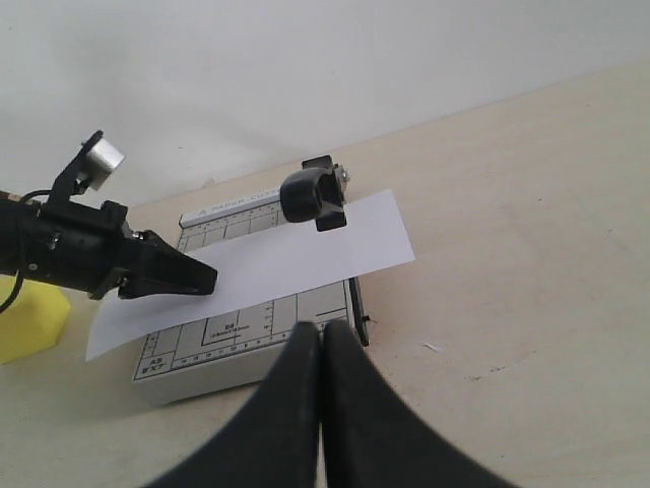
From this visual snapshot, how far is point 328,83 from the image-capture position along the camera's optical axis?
62.1 cm

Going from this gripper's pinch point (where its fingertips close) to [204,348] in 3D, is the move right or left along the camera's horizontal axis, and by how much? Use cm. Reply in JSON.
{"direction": "left", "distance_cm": 9.1}

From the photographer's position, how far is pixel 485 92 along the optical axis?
630 millimetres

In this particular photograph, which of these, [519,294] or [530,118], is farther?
[530,118]

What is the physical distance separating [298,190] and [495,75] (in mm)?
479

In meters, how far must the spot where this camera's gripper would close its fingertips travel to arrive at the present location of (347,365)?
0.028

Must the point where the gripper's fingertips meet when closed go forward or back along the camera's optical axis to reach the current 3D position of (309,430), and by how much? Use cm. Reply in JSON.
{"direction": "back", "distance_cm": 4.6}

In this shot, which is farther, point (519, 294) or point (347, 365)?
point (519, 294)

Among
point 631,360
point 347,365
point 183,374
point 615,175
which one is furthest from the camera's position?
point 615,175

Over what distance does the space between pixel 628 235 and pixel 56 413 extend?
49.6 centimetres

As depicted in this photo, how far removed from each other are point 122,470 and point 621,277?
1.277 feet

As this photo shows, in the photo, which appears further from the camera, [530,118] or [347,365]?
[530,118]

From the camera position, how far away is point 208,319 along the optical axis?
0.414m

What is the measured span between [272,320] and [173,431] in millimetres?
111

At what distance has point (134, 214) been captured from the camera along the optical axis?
0.708 metres

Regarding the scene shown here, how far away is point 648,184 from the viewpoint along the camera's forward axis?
43.7 cm

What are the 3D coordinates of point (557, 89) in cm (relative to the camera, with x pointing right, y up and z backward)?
(28.5, 16.2, -61.6)

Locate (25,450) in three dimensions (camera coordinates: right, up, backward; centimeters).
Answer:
(-24.2, -18.6, -41.1)

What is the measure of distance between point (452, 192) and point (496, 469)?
0.285m

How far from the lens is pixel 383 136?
66.0 cm

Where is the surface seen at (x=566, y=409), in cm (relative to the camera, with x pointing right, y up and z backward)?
(14.7, -11.2, -30.5)

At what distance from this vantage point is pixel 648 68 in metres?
0.590

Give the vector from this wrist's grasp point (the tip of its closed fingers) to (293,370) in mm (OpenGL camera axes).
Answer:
(-5, 5, 29)

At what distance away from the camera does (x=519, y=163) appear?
51.8cm

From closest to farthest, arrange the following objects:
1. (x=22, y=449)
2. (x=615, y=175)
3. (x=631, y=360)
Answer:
(x=631, y=360), (x=22, y=449), (x=615, y=175)

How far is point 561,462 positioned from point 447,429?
0.214 ft

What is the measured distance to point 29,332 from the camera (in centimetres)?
50.2
